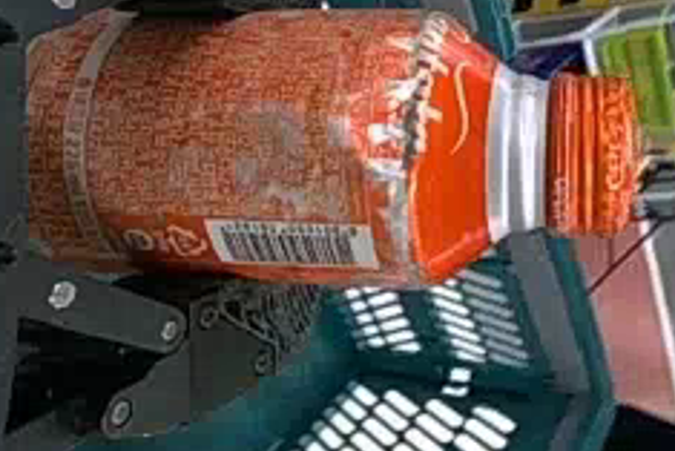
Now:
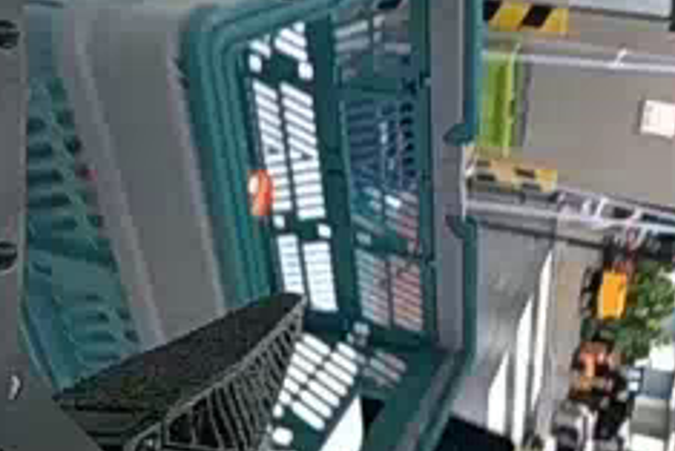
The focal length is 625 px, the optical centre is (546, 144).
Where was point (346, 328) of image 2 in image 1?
[441, 379]
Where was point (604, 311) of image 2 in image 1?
out of view
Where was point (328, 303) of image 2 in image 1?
[411, 343]
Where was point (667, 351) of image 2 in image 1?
out of view
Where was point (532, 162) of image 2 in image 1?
out of view
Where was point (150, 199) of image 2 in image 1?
out of view
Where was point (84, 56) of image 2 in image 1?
out of view
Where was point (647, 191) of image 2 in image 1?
out of view
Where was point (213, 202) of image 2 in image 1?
out of view
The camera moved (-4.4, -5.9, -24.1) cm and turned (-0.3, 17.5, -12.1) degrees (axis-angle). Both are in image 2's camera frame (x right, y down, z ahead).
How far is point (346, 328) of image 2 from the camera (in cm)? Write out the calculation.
In image 1: (441, 379)
Lens distortion: small
Corrected for the turn = (441, 379) rotated by (0.3, -17.5, 12.1) degrees = (174, 351)
Parallax in x = 174 - 346 = -172 px
Pixels from centre = 174 - 546 = -372 px
Depth = (focal length · move right - pixels from centre · move ahead) / parallax = (625 · (-4.4) - (-372) · (-24.1)) / (-172) = (-2750 - 8965.2) / (-172) = -11715.2 / (-172) = 68.1 cm
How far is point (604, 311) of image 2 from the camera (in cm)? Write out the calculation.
In image 1: out of view, so can't triangulate
Estimated depth ≈ 682.6 cm
